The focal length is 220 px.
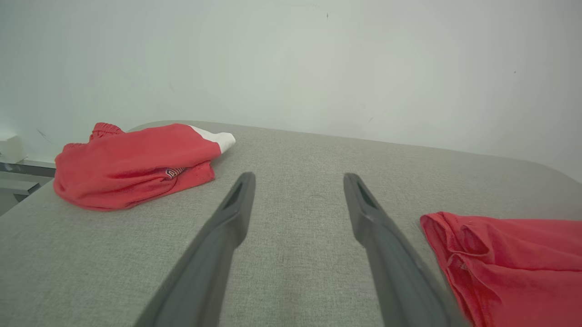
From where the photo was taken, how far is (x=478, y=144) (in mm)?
720

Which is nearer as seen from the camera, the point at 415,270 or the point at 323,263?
the point at 415,270

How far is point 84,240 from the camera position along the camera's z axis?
21.4 centimetres

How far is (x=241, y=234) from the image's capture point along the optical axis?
87mm

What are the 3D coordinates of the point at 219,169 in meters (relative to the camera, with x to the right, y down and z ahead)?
(-0.100, 0.018, 0.323)

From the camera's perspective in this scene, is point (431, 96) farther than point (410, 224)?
Yes

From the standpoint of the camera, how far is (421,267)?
0.202 ft

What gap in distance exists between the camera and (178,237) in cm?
22.5

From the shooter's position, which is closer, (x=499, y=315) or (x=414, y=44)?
(x=499, y=315)

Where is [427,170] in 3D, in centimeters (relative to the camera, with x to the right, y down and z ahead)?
(24.2, 2.2, 38.8)

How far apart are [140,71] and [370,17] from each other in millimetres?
621

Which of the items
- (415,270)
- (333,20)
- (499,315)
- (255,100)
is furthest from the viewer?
(255,100)

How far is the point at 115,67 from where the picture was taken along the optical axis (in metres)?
0.595

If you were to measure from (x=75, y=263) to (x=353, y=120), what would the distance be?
0.653m

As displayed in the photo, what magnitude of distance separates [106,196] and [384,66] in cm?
65.6

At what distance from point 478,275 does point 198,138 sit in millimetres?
361

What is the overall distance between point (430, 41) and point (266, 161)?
0.564 metres

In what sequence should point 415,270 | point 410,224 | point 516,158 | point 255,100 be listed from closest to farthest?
point 415,270
point 410,224
point 255,100
point 516,158

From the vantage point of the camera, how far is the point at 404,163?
400mm

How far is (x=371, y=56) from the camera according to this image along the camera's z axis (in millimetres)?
594

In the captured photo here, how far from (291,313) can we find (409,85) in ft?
2.157

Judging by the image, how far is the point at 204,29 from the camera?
55.8cm

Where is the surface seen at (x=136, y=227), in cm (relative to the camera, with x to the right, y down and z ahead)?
(-16.0, 7.4, 23.1)
